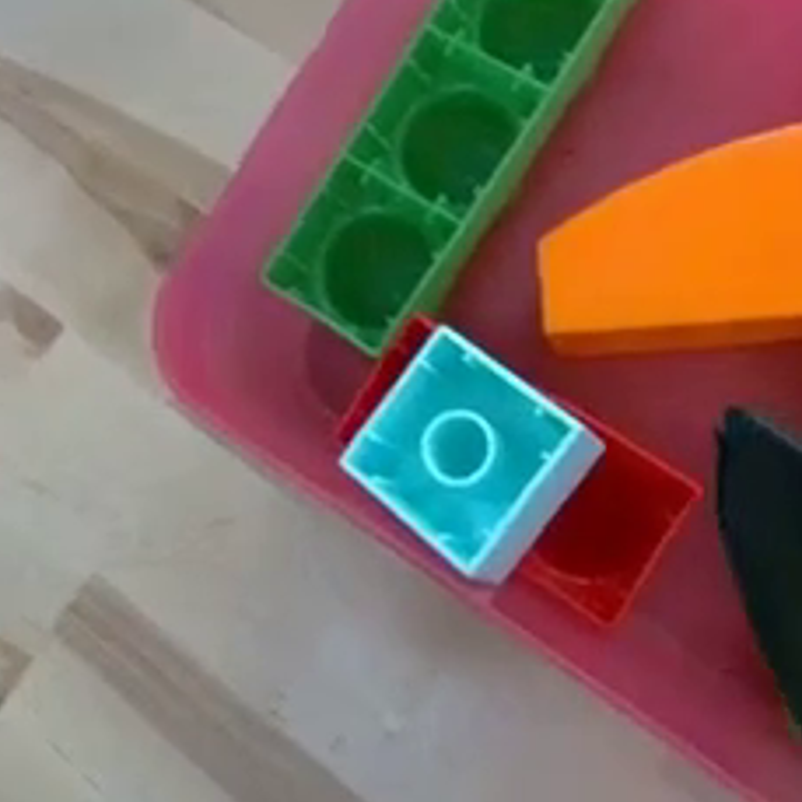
Seen from the wrist camera, is moving the light-blue block @ column 467, row 453 toward the red block @ column 600, row 548 a move to the right or to the left?
A: right
B: left
Answer:
A
Would the light-blue block @ column 467, row 453 be too wide to fit between fingers spread 5 cm apart?
A: Yes
B: No
Answer:
B
